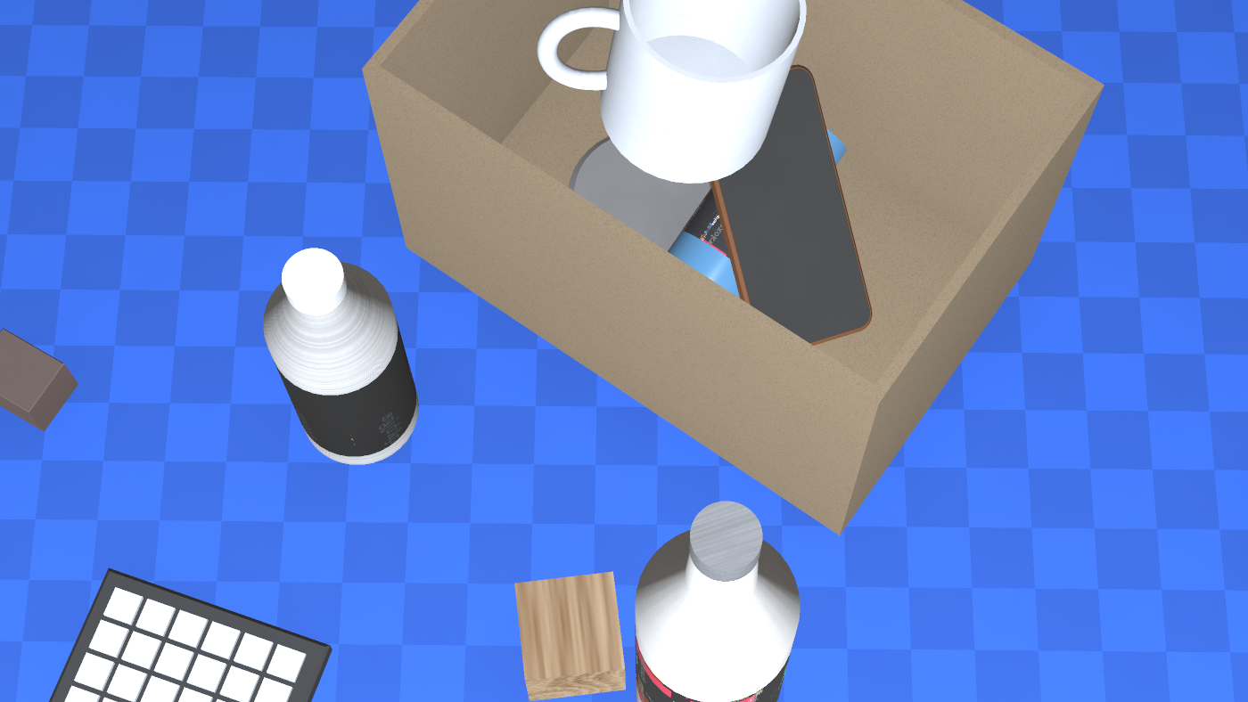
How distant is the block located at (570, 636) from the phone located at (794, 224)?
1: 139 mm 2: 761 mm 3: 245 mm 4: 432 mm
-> 3
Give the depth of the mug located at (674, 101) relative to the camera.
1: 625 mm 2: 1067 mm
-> 2
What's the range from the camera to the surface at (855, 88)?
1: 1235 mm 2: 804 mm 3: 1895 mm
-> 1
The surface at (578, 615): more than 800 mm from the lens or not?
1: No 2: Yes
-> 2
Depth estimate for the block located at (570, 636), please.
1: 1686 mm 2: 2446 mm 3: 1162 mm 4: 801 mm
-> 3
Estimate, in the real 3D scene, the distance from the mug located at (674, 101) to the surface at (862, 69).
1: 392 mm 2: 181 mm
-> 2
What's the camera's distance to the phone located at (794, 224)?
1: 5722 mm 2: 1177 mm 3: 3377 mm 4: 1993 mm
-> 2
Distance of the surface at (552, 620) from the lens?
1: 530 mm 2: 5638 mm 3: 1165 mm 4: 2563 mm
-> 3
